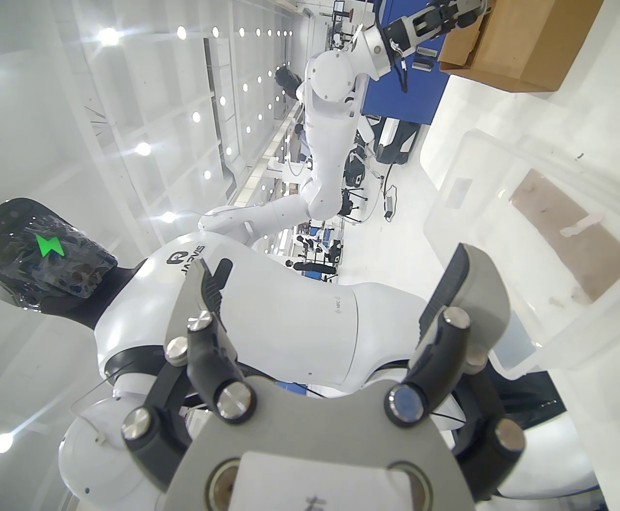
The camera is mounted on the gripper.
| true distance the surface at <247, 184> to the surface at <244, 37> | 10.6 ft |
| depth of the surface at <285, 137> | 19.7 ft |
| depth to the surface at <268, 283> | 1.5 ft |
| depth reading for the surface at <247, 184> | 18.7 ft |
